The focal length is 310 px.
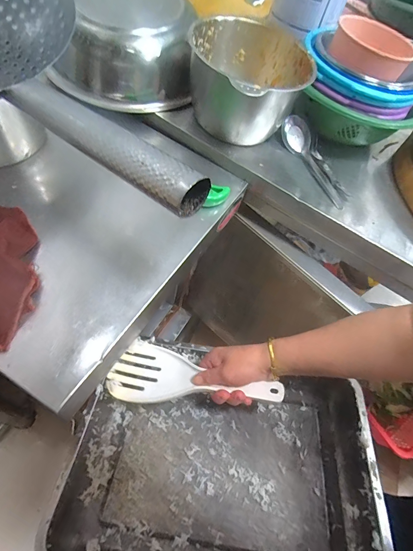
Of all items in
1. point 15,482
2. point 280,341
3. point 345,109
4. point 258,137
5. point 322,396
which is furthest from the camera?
point 15,482

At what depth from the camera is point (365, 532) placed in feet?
1.244

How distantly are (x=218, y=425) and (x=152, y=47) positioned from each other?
58.9cm

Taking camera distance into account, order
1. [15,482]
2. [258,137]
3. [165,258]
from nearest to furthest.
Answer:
[165,258] < [258,137] < [15,482]

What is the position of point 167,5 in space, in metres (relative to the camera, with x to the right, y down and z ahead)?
(-0.059, -0.408, 0.465)

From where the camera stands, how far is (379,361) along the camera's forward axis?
0.336 m

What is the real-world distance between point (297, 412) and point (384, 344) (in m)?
0.209

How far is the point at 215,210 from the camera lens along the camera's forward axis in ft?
1.391

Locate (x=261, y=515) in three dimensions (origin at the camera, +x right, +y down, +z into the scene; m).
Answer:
(0.071, 0.307, 0.394)

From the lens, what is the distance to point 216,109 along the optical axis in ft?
1.422

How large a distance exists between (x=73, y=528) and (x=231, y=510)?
194 mm

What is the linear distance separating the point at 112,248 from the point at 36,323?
0.113m

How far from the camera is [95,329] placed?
0.304 metres

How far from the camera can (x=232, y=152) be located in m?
0.461

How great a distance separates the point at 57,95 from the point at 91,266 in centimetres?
16.5

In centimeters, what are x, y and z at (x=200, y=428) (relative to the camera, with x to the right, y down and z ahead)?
(-0.9, 22.8, 46.0)

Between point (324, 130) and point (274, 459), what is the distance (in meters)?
0.523

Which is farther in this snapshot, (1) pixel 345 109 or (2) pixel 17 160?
(1) pixel 345 109

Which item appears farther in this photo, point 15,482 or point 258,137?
point 15,482

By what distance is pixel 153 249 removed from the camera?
36.2cm

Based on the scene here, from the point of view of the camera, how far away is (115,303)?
0.322m

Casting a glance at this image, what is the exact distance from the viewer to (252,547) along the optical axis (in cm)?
37.3

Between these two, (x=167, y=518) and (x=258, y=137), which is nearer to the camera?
(x=167, y=518)
